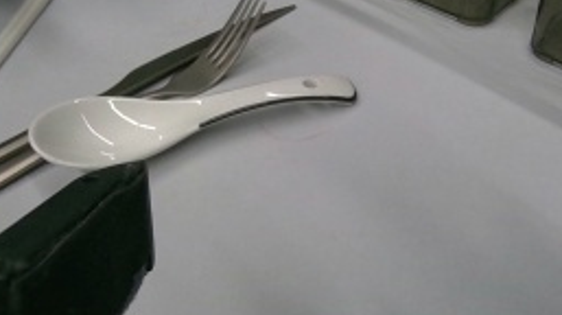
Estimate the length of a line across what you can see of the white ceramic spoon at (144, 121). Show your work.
True span ~ 13.2 cm
Endpoints: (32, 144), (348, 81)
Span in the image = sqrt((348 - 32)**2 + (144 - 81)**2) = 322 px
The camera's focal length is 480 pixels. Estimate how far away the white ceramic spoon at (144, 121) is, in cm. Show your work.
Depth = focal length * true span / span in the image = 480 * 13.2 / 322 = 19.7 cm
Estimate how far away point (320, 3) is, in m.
0.270
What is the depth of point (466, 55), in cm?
22.3
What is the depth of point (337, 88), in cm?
21.4
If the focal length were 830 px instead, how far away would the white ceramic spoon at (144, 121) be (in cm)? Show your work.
Depth = focal length * true span / span in the image = 830 * 13.2 / 322 = 34.0 cm
